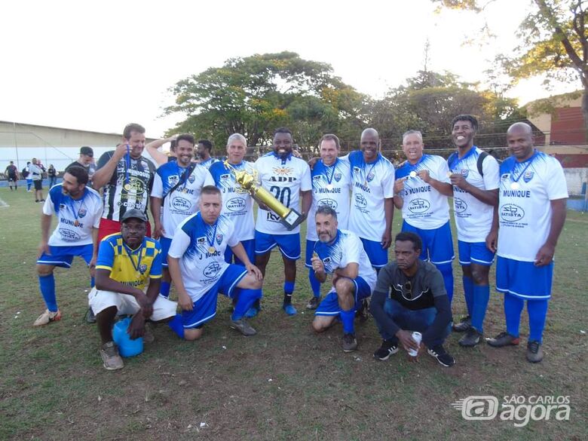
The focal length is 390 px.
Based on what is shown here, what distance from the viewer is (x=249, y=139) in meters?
31.7

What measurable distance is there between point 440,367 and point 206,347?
7.47 feet

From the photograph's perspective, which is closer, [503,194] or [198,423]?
[198,423]

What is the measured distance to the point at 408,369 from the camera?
3.56 metres

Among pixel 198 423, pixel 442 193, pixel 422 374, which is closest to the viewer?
pixel 198 423

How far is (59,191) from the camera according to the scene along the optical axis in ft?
14.6

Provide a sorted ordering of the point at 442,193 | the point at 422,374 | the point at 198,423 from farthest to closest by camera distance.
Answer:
the point at 442,193
the point at 422,374
the point at 198,423

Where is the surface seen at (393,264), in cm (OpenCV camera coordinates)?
(95, 42, 372)

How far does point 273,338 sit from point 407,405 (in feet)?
5.28

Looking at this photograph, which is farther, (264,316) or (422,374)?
(264,316)

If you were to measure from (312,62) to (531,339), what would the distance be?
3007cm

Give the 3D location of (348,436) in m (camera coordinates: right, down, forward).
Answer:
(0.38, 1.49, 2.70)

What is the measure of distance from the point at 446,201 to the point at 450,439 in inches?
96.4

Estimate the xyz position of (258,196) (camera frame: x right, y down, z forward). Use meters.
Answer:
(-0.42, -0.29, 4.66)

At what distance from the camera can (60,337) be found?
13.6ft

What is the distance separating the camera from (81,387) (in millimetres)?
3256

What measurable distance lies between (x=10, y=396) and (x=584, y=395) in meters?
4.60

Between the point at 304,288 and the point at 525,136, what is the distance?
348 cm

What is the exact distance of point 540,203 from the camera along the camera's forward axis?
3.61 metres

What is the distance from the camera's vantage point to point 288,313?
486cm

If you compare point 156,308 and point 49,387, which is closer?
point 49,387

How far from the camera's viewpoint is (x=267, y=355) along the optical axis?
3.83m

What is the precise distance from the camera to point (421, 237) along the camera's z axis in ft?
14.2
